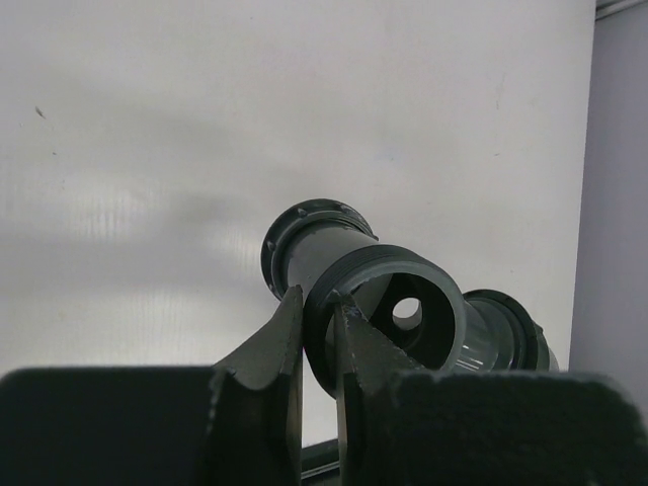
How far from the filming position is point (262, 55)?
1.121ft

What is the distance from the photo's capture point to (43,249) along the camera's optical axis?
10.16 inches

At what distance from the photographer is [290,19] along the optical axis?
1.166 ft

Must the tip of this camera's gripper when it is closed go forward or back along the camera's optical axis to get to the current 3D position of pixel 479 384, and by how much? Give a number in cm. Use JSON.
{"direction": "back", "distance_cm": 11.6}

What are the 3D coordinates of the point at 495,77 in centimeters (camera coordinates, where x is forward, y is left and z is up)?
(54.2, -23.3, 23.6)

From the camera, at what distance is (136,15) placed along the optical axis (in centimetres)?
28.3

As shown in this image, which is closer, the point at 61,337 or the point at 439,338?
the point at 439,338

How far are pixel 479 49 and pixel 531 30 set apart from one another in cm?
14.3

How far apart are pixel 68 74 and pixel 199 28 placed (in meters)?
0.104

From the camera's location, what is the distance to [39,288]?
0.258 metres

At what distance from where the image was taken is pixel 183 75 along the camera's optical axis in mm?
305

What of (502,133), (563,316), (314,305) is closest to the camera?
(314,305)

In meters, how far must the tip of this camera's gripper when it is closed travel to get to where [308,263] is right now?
0.013

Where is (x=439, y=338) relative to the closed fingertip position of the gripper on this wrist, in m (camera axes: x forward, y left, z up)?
(0.002, -0.045, -0.017)

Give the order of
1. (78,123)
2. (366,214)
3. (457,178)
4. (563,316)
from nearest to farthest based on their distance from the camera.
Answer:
1. (78,123)
2. (366,214)
3. (457,178)
4. (563,316)

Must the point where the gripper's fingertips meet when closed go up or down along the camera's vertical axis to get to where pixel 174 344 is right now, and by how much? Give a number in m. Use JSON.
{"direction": "down", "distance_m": 0.058}

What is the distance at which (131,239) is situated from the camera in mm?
289

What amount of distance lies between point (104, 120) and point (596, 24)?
887mm

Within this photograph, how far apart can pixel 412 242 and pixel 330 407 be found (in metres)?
0.202

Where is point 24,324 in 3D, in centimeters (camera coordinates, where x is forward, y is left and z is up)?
(25.5, 19.6, -4.9)

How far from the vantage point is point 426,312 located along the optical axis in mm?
157

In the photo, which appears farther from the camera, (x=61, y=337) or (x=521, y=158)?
(x=521, y=158)

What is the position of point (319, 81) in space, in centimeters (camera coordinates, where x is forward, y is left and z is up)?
(37.7, 0.7, 16.0)

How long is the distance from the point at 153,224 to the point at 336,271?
0.217 meters

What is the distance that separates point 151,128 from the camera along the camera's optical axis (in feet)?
0.961

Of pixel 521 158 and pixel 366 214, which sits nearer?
pixel 366 214

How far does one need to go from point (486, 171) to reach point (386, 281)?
439 mm
